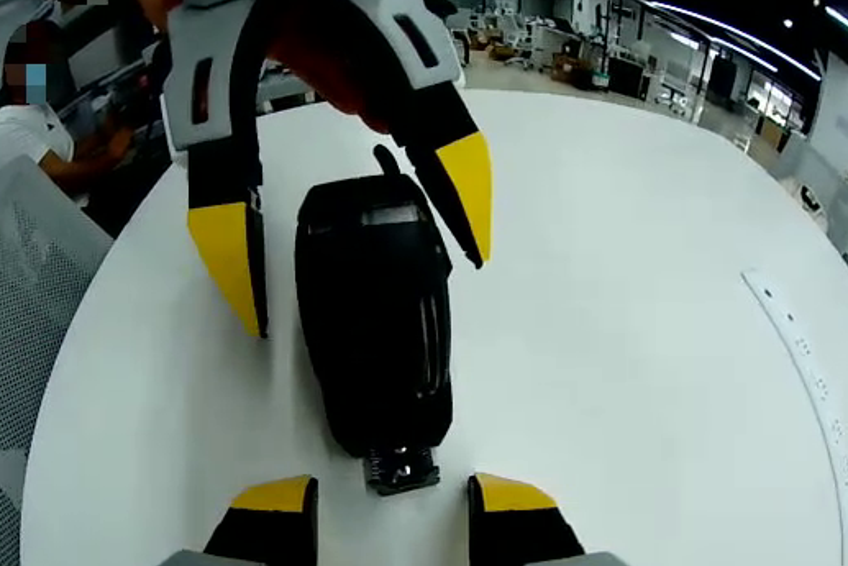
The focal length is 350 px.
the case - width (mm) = 44
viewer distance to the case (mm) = 95
